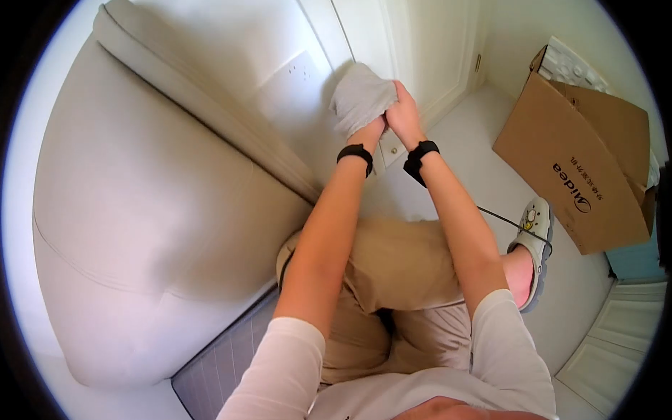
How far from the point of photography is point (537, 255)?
313mm

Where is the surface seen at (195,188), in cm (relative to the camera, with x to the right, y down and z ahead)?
(-16.7, -2.7, 22.4)

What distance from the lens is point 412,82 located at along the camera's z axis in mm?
657

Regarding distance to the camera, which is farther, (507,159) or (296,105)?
(507,159)

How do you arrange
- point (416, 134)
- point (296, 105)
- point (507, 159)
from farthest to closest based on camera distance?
1. point (507, 159)
2. point (296, 105)
3. point (416, 134)

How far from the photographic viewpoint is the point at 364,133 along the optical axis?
15.89 inches

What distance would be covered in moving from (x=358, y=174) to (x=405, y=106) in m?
0.170

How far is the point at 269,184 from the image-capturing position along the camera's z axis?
0.314 metres

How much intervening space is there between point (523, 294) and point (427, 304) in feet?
0.760

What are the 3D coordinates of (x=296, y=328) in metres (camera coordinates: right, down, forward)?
(-0.043, 0.126, 0.209)

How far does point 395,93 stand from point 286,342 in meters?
0.453

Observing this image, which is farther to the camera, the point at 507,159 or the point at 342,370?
the point at 507,159

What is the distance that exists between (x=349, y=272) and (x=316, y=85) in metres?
0.415

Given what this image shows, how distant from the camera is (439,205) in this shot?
34.4 centimetres

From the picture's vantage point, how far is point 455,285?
13.39 inches

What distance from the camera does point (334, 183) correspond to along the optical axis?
0.352 m

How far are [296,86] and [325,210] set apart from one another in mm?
298

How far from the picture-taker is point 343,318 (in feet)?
1.361

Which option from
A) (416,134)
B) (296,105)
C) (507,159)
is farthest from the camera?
(507,159)

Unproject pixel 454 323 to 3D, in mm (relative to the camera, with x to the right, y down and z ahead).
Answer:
(250, 236, 370)

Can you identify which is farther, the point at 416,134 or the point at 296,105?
the point at 296,105

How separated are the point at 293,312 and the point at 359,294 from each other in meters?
0.136

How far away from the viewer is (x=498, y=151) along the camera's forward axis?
820mm
